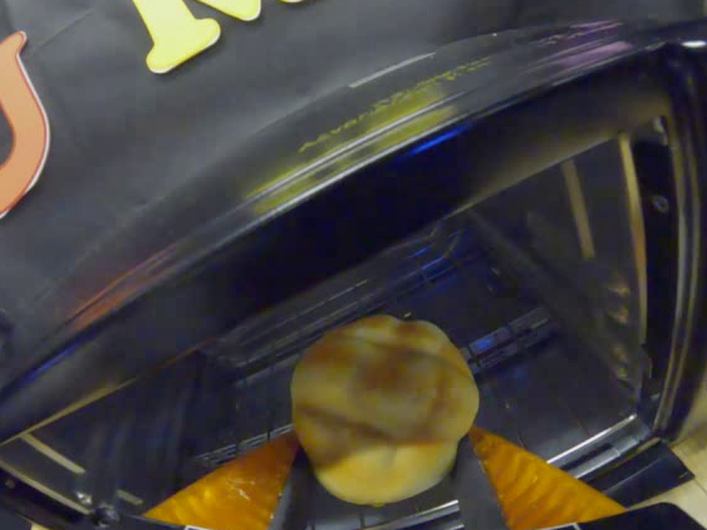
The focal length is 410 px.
Give me the range from the camera to point (122, 192).
A. 336 millimetres B. 682 millimetres C. 236 millimetres D. 479 millimetres
Answer: D
how far apart point (152, 77) and point (177, 448)
A. 137 millimetres B. 494 millimetres C. 210 millimetres D. 322 millimetres
Answer: B
Out of point (558, 426) and point (146, 45), which is closer in?
A. point (146, 45) B. point (558, 426)
Answer: B
